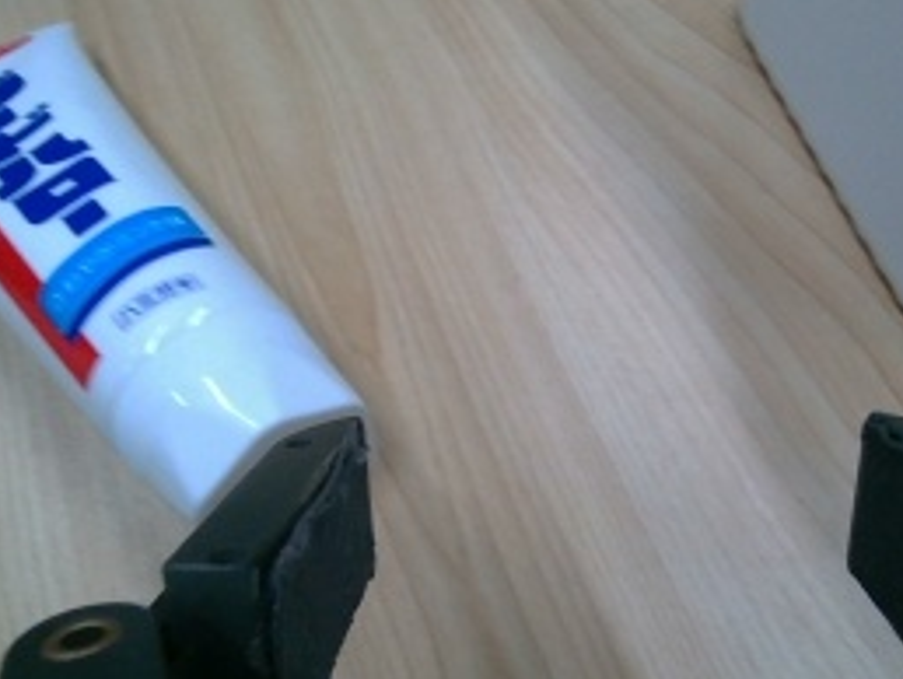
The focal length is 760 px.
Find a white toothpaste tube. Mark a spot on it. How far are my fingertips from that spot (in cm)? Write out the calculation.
Where the fingertips would meet: at (607, 467), depth ≈ 11.2 cm
White toothpaste tube: at (5, 152), depth ≈ 15.6 cm
Ahead = object depth - fingertip depth = 15.6 - 11.2 = 4.4 cm
Right of the fingertips ≈ -12.1 cm
Down from the fingertips ≈ -6.2 cm
Total distance = √(ahead² + right² + down²) = √(4.4² + (-12.1)² + (-6.2)²) = 14.3 cm
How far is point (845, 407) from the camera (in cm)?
17.4
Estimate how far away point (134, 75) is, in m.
0.21
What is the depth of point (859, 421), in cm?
17.3
